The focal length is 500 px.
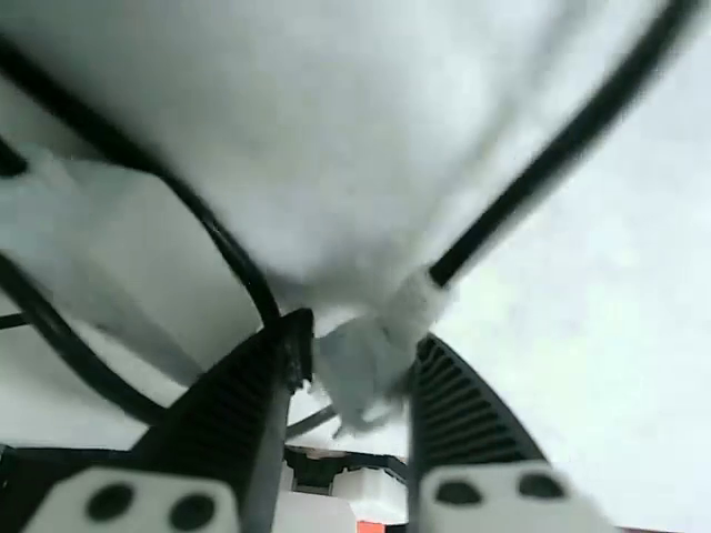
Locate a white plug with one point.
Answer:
(361, 372)

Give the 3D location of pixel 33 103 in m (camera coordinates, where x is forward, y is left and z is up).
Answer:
(0.082, 0.051, 0.025)

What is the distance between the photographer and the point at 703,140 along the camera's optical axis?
0.071 m

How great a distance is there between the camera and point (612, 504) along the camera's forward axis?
0.243 m

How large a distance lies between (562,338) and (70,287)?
4.11 inches

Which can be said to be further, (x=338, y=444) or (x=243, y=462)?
(x=338, y=444)

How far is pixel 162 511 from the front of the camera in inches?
2.72

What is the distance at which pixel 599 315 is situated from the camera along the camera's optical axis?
0.111 metres

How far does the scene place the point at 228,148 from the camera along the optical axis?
0.084m

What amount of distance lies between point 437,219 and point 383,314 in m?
0.033

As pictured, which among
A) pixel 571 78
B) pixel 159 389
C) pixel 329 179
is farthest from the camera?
pixel 159 389

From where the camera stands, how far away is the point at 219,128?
0.081 m

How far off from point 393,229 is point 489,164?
0.023 m

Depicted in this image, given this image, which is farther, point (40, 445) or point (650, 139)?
point (40, 445)

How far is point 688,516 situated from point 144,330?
0.282m

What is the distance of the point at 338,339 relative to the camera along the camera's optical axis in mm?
120

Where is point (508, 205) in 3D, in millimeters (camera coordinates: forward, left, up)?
(82, -26, 9)

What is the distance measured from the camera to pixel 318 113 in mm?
76
